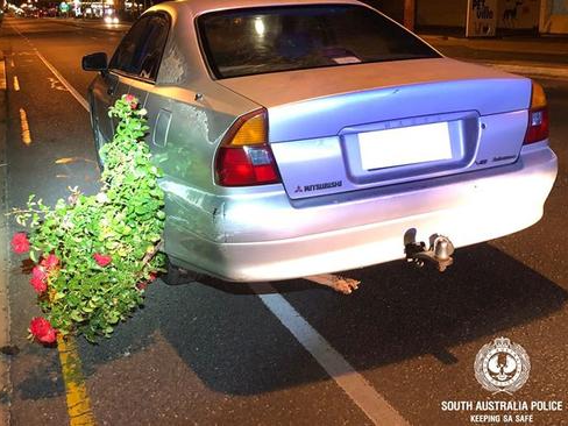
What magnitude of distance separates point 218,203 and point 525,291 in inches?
75.7

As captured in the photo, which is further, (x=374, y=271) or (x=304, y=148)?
(x=374, y=271)

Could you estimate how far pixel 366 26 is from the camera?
4631 mm

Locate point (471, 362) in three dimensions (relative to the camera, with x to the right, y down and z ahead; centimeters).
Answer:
(88, 70, 344)

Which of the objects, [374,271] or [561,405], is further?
[374,271]

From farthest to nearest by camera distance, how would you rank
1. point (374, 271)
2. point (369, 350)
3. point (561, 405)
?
point (374, 271), point (369, 350), point (561, 405)

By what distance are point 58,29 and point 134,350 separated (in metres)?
52.3

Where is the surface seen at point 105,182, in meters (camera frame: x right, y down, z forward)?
(-0.95, -0.16, 3.97)

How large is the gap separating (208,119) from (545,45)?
23.8m

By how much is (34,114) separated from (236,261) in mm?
9818

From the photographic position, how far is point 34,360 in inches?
148

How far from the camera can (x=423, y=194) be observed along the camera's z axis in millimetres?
3445

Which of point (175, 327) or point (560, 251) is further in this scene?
point (560, 251)

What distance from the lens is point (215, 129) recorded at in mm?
3369

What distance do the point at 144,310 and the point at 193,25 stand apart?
1.64m

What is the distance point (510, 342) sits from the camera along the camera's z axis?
3.57 m

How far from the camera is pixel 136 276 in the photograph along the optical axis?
3.83m

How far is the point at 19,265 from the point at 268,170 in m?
2.55

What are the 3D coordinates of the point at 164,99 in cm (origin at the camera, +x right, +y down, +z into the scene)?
(-63, -60, 397)

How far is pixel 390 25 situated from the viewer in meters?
4.68

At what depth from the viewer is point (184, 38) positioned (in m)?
4.13

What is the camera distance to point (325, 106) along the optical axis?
3257mm

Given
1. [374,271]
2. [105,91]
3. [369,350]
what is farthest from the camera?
[105,91]
